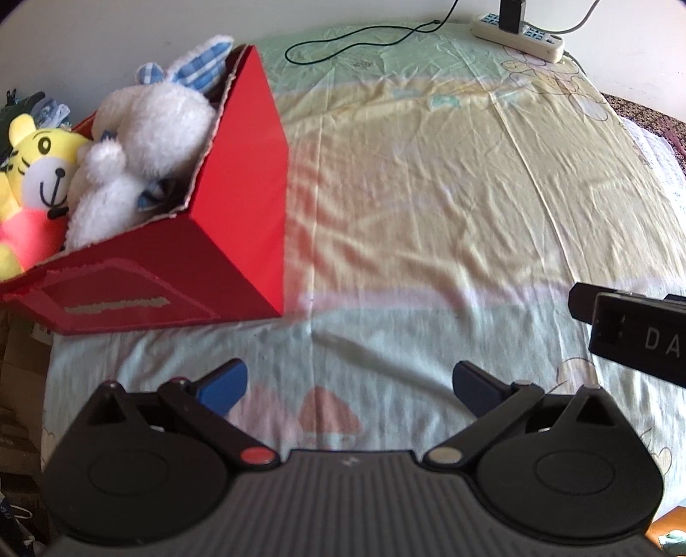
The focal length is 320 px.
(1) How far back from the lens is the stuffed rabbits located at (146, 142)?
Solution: Maybe 12.3 cm.
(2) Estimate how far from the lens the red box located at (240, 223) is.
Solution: The camera is 17.2 cm from the red box located at (240, 223).
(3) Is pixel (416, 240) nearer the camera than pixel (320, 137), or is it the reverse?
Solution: Going with pixel (416, 240).
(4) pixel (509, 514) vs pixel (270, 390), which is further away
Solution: Probably pixel (270, 390).
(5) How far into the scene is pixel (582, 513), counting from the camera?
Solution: Approximately 3.4 cm.
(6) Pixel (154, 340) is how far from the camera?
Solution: It's about 23.5 cm away.
